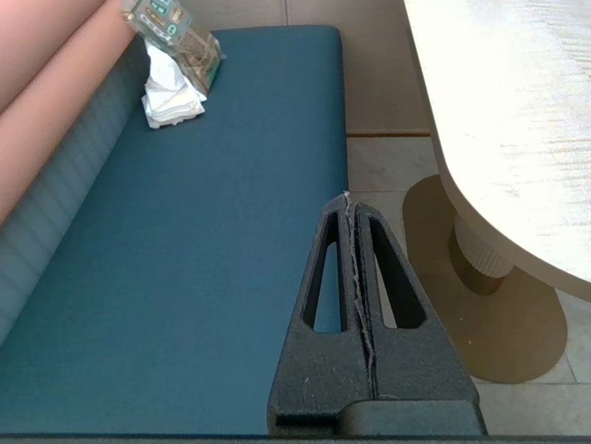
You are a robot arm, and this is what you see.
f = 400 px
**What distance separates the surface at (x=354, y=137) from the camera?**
around 163.7 centimetres

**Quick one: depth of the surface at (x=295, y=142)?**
around 82.9 centimetres

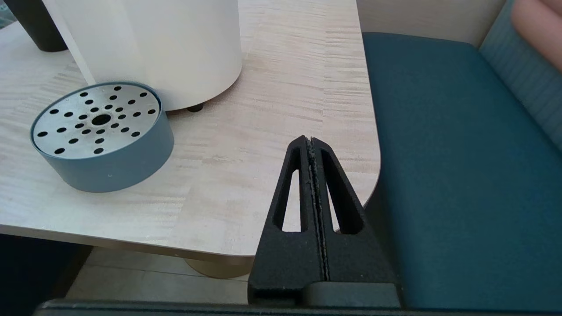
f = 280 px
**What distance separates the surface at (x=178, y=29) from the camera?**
around 28.2 centimetres

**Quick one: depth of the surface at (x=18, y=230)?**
around 25.4 centimetres

